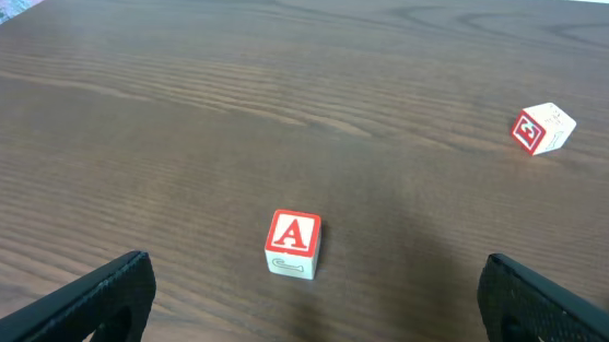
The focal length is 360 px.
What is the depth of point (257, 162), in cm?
30.0
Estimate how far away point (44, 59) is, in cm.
41.6
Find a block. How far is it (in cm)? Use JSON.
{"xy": [292, 248], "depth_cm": 21.3}
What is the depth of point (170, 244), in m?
0.249
